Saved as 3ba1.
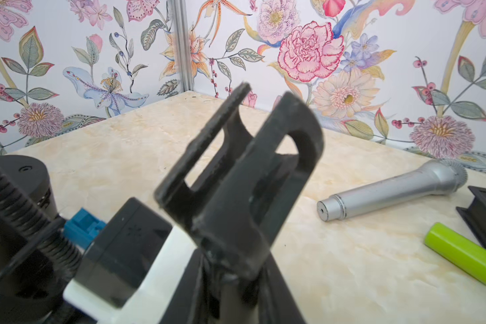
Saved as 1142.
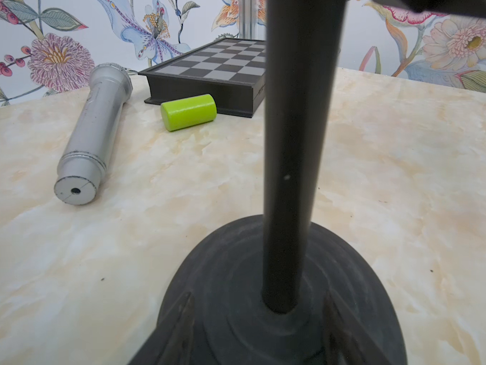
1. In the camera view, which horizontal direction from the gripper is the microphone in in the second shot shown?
Left.
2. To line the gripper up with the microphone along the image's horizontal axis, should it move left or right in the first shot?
Right.
